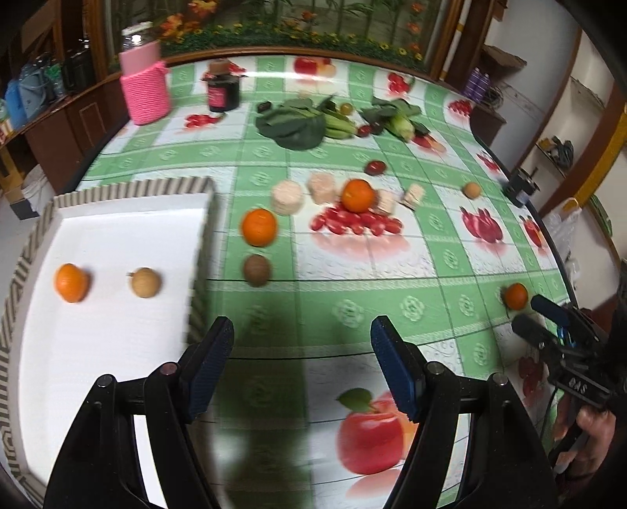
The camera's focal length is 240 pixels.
Q: distance between point (154,117) and point (340,147)? [cm] Tell me briefly.
Answer: Approximately 31.2 centimetres.
Camera-wise, point (394,448) or point (136,124), which is closer? Answer in a sentence.
Answer: Pretty sure it's point (394,448).
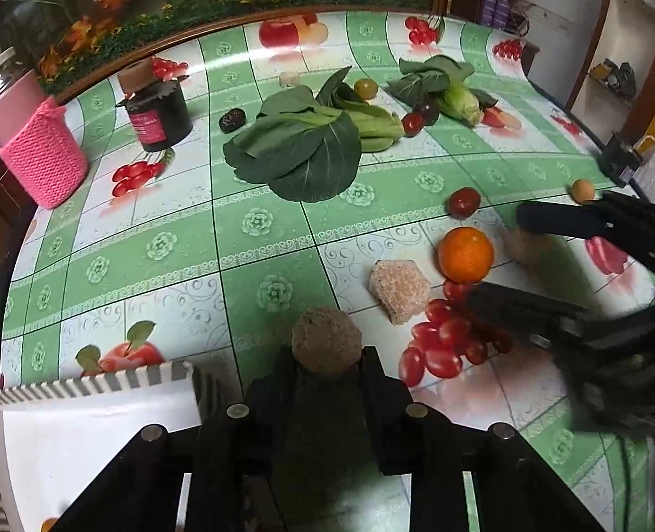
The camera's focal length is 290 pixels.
Q: distance between point (144,214) and point (461,384)? [cm] Tell me briefly.
Answer: Approximately 23.8 centimetres.
Camera-wise, point (476,235) or point (384,46), which is closer? Answer in a sentence.
Answer: Pretty sure it's point (476,235).
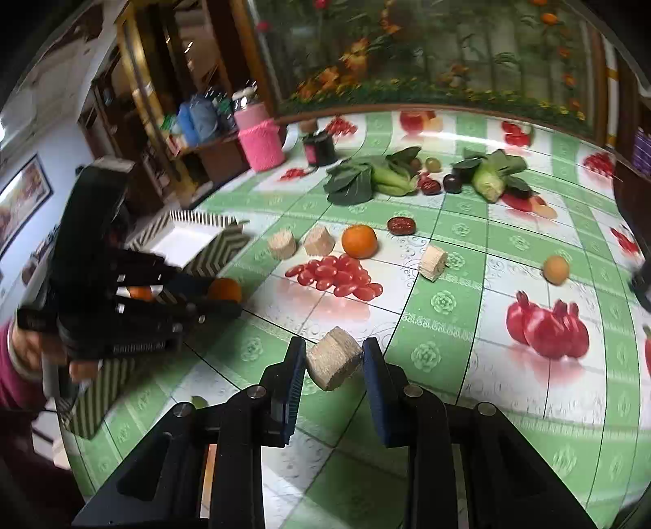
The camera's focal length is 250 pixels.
Q: distance between point (180,125) and point (237,268)? [cm] Tell me briefly.
Answer: Approximately 181.3 centimetres.
Camera-wise, point (276,73) or point (121,268), which is closer? Answer in a sentence.
Answer: Pretty sure it's point (121,268).
